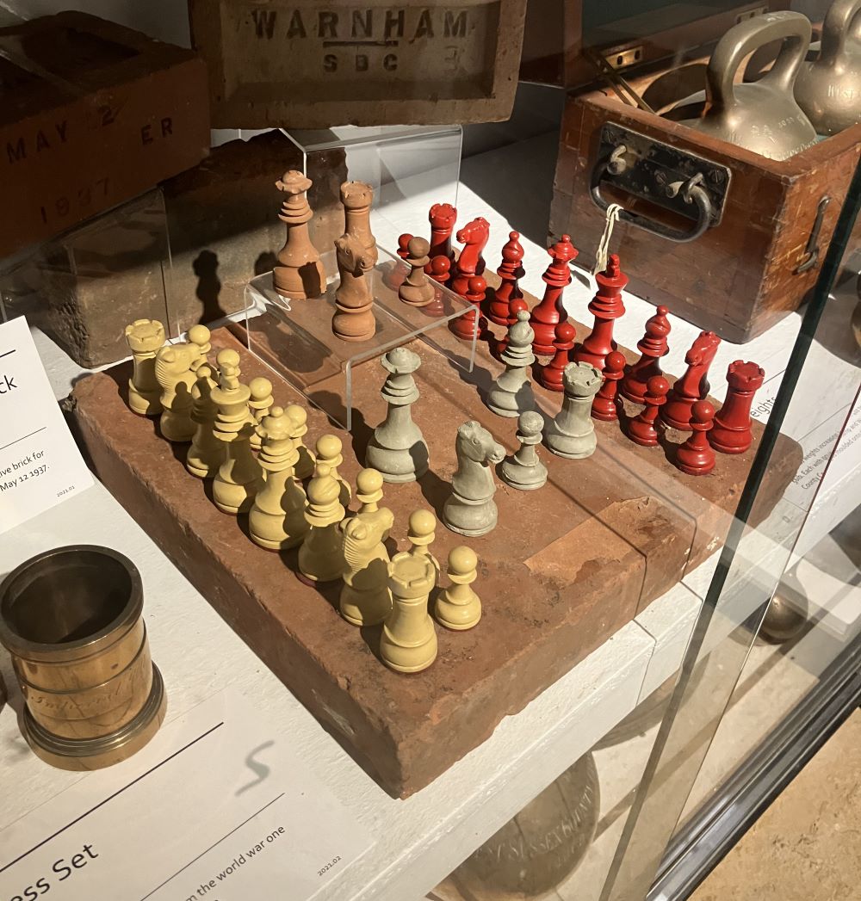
- need width of the chess set
[inches] Answer in JSON.
- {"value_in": 13.6}
- Need the closer of the brass bell weight at (x=763, y=97) and the chess set to the camera. Answer in JSON.
- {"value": "chess set"}
- Estimate depth: the white string tag. [inches] Answer in JSON.
- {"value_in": 39.4}
- the depth at the red chess piece at (x=552, y=298), in inches? Answer in JSON.
- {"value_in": 35.4}
